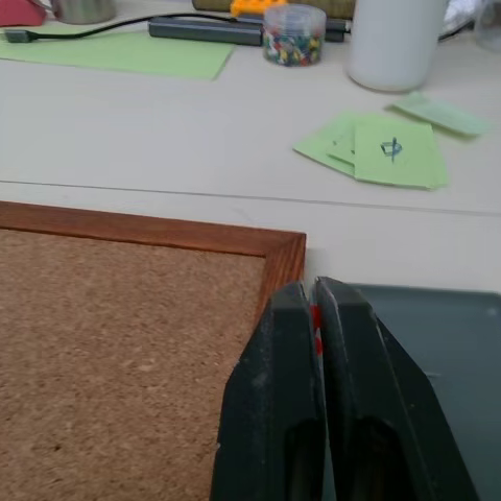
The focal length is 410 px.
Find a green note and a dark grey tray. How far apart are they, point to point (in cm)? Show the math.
Green note: at (446, 115), depth ≈ 32.7 cm
Dark grey tray: at (478, 336), depth ≈ 17.2 cm
Difference across the image ≈ 15.3 cm
Depth difference = 32.7 - 17.2 = 15.5 cm
Distance = √(difference across the image² + depth difference²) = √(15.3² + 15.5²) = 21.8 cm
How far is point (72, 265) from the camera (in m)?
0.183
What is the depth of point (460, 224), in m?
0.235
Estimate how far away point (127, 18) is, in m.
0.444
